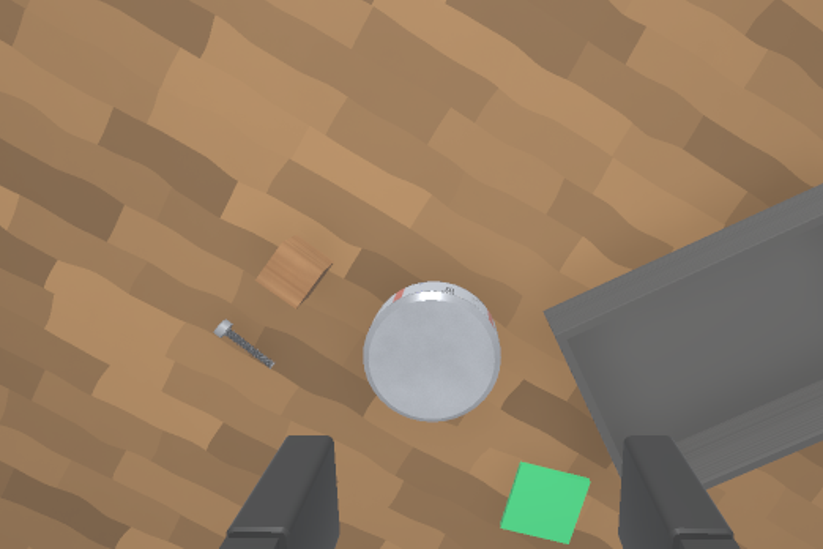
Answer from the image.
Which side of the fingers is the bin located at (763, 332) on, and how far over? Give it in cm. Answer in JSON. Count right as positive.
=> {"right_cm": 19.2}
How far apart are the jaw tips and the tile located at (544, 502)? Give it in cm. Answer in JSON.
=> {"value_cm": 31.6}
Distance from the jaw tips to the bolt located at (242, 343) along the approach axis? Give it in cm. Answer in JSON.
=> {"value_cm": 24.6}
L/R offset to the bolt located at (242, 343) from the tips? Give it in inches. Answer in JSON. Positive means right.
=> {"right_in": -6.1}
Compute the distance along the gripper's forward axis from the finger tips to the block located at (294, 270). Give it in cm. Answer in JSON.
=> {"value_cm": 22.7}
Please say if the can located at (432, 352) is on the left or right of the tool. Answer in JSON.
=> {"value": "left"}
